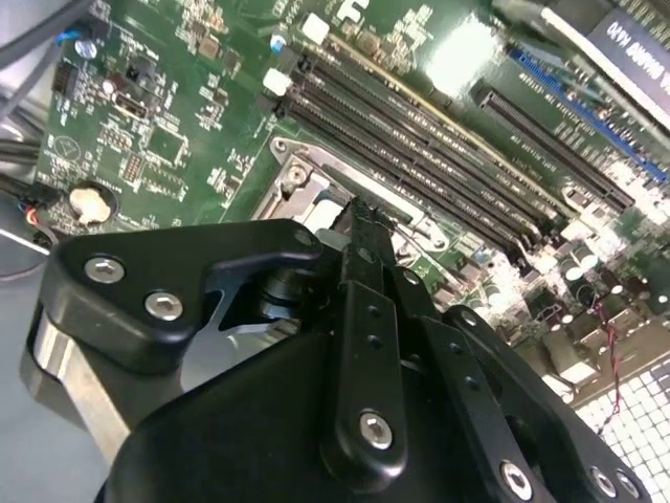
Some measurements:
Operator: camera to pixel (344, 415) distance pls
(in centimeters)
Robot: 6.3 centimeters
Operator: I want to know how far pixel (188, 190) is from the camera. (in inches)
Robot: 8.1 inches
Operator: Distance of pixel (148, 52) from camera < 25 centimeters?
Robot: Yes
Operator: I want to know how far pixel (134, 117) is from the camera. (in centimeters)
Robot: 18.5 centimeters
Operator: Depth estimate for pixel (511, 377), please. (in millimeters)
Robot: 99 millimeters
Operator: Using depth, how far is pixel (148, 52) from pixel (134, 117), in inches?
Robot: 1.2 inches
